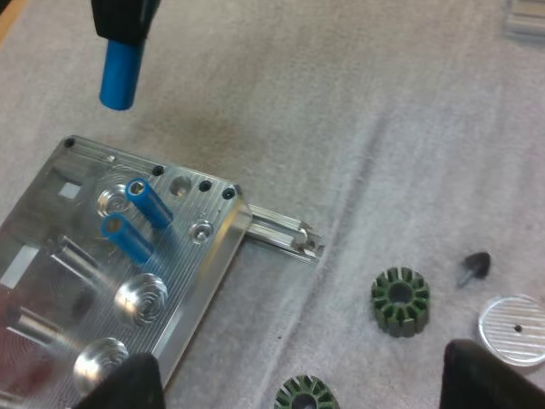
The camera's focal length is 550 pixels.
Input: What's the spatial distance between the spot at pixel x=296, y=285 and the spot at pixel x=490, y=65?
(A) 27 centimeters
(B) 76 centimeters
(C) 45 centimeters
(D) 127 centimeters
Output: A
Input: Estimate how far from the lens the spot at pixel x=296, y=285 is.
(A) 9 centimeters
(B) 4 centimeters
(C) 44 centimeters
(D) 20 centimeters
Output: C
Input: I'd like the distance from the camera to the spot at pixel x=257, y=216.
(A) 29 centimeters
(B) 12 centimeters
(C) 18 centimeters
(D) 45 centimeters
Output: D
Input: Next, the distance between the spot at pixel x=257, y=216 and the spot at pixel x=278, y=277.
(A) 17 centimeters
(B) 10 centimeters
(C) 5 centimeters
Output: C
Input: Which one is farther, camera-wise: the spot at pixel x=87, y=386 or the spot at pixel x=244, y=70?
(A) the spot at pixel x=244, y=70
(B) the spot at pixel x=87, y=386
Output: A
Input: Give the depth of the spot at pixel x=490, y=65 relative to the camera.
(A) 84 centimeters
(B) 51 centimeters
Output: B
